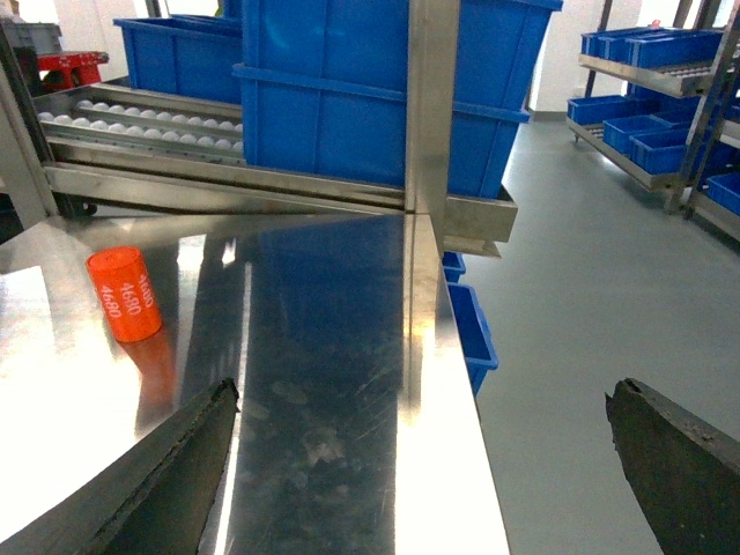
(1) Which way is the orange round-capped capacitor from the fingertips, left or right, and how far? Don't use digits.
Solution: left twenty-five centimetres
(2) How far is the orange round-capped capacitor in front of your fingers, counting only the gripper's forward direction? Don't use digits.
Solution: twenty-eight centimetres
